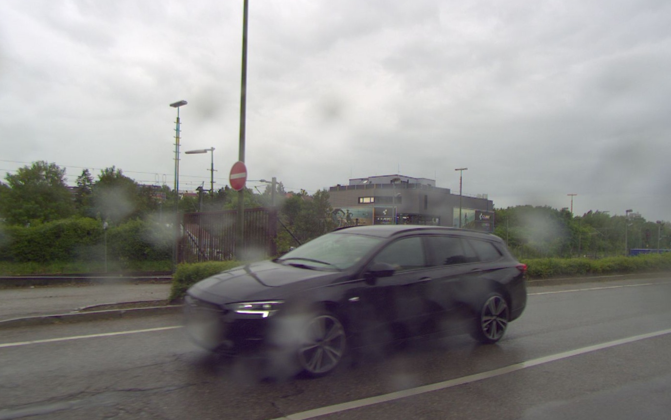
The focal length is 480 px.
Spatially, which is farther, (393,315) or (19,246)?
(19,246)

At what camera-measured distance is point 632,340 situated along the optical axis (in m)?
6.54

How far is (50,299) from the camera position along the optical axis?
8.90 metres

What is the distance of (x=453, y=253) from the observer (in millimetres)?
6510

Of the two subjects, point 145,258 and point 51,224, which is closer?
point 51,224

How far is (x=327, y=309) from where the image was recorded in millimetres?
4933

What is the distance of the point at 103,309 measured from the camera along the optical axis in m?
6.85

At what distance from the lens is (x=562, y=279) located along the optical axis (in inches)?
537

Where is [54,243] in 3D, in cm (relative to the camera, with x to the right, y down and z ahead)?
(-2691, 306, 4393)

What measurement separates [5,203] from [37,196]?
3.26m

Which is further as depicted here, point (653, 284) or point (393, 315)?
point (653, 284)

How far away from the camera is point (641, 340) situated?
6.56 meters

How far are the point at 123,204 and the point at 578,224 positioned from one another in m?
49.3

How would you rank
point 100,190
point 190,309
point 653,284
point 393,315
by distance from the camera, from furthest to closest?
point 100,190 → point 653,284 → point 190,309 → point 393,315

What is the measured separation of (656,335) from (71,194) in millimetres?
56977

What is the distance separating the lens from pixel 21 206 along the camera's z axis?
46770mm

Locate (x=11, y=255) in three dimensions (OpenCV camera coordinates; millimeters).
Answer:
(-29987, 4012, 42079)

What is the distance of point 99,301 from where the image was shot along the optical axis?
319 inches

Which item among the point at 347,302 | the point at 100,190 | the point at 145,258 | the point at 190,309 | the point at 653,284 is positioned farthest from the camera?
the point at 100,190

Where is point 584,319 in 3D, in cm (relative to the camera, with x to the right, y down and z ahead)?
(393, 169, 786)

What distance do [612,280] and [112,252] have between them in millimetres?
45433

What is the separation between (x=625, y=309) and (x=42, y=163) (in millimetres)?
56603

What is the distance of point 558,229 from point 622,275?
3965 cm
